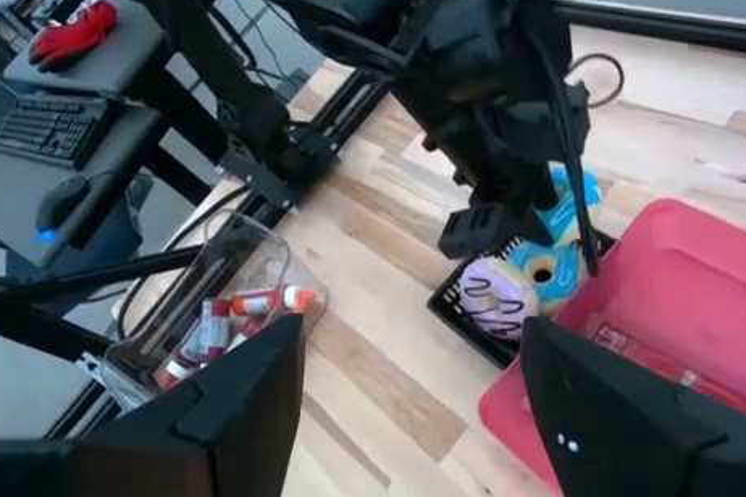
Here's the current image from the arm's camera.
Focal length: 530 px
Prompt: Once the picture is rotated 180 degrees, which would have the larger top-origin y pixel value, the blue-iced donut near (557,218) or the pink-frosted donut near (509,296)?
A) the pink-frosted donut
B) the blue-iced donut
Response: B

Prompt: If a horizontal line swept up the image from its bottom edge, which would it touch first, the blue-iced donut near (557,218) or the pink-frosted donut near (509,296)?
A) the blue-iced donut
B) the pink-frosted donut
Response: B

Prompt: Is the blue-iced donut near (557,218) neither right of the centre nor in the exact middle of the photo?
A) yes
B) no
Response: B

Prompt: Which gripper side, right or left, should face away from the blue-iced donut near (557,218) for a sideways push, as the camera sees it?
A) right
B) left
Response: B

